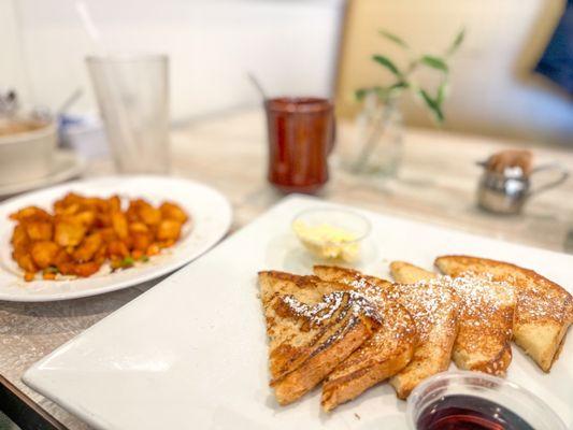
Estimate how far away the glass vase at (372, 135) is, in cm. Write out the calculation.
Edges: (390, 97), (377, 175)
Real size ≈ 10.5 cm
Apparent size = √((390 − 377)² + (175 − 97)²) = 79 px
Focal length ≈ 400 px
Distance = focal length × real size / apparent size = 400 × 10.5 / 79 = 53.2 cm
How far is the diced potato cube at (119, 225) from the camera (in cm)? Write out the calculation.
Edges: (117, 211), (122, 239)
Real size ≈ 2.4 cm
Apparent size = √((122 − 117)² + (239 − 211)²) = 28 px
Distance = focal length × real size / apparent size = 400 × 2.4 / 28 = 34.3 cm
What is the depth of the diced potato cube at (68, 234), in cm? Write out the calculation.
Edges: (54, 231), (86, 231)
Real size ≈ 2.6 cm
Apparent size = 86 − 54 = 32 px
Distance = focal length × real size / apparent size = 400 × 2.6 / 32 = 32.5 cm
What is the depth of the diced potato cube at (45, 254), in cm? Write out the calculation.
Edges: (30, 250), (60, 250)
Real size ≈ 2.3 cm
Apparent size = 60 − 30 = 30 px
Distance = focal length × real size / apparent size = 400 × 2.3 / 30 = 30.7 cm
